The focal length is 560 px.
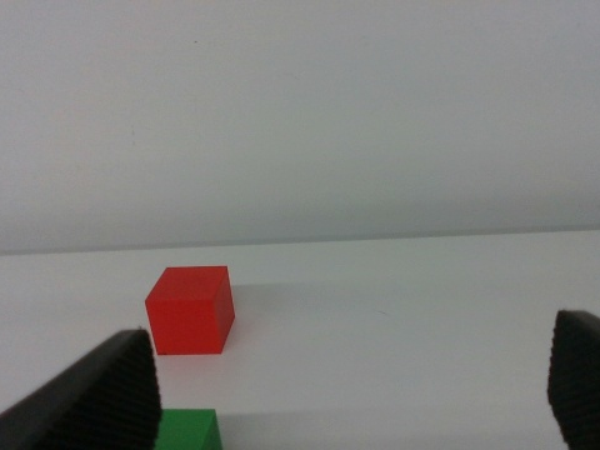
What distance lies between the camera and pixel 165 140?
2.077ft

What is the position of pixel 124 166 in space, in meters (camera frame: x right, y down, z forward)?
(-0.197, -0.065, 0.646)

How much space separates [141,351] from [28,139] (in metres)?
0.60

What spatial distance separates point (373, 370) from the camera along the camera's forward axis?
400 mm

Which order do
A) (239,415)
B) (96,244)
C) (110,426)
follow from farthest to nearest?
(96,244) > (239,415) > (110,426)

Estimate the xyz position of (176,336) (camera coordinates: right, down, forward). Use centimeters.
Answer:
(-9.2, 8.4, 42.9)

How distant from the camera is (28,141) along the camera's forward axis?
63.7 cm

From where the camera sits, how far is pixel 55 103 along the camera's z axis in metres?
0.62

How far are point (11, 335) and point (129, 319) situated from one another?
3.68 inches

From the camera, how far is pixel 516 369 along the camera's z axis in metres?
0.39

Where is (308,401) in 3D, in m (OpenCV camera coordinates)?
(0.005, 0.118, 0.376)

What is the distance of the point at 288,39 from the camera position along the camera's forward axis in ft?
1.91

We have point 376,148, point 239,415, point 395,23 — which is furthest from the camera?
point 376,148

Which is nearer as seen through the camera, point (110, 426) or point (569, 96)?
point (110, 426)

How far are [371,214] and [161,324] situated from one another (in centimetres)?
30.9

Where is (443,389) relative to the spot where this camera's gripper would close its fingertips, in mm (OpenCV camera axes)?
(84, 78, 259)

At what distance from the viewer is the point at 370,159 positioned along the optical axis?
63.0 centimetres

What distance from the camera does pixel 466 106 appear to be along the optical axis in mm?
602

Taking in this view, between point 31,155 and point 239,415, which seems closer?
point 239,415

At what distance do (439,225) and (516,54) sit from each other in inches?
8.03

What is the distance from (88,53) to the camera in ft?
1.96

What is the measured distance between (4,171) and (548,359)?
0.59 m

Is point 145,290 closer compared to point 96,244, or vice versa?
point 145,290

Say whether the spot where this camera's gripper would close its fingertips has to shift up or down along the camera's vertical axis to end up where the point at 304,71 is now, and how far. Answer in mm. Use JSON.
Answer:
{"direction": "up", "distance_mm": 194}

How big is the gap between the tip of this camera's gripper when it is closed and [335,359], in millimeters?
306

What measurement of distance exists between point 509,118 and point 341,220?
8.54 inches

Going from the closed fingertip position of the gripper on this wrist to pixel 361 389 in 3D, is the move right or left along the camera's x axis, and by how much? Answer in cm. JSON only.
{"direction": "right", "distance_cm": 2.9}
